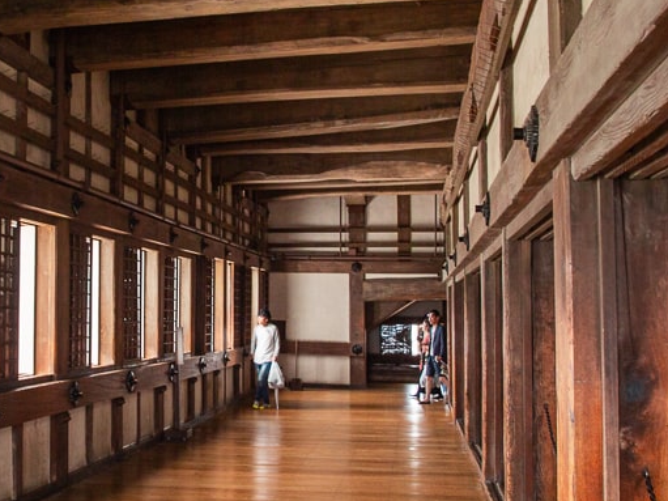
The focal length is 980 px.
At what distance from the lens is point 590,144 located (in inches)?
115

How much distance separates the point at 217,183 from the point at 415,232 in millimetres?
4800

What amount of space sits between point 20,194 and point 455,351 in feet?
23.9

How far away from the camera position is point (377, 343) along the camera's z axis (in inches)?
804

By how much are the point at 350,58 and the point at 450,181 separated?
3672 mm

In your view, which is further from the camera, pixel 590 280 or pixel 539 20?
pixel 539 20

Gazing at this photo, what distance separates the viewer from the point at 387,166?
12.4m

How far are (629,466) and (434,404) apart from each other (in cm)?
1121

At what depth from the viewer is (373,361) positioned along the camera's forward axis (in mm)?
18673

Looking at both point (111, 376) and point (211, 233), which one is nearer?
point (111, 376)

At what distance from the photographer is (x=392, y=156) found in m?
12.6

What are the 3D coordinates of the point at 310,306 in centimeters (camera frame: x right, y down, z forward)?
(-42, 93, 1641)

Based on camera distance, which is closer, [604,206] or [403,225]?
[604,206]

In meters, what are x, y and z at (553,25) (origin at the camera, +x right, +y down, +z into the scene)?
(0.67, -0.70, 3.20)

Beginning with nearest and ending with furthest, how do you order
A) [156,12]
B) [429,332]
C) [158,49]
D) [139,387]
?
[156,12]
[158,49]
[139,387]
[429,332]

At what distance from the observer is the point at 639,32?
1988 mm

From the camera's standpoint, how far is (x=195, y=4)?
5.59 meters

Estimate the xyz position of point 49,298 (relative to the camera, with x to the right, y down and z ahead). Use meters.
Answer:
(-2.01, 0.35, 6.70)

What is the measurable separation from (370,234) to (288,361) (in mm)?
2503

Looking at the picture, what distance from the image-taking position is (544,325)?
16.6 feet

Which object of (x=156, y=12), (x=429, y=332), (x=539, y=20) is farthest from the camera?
(x=429, y=332)

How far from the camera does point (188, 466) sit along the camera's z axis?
26.7 feet

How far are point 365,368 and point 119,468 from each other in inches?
347
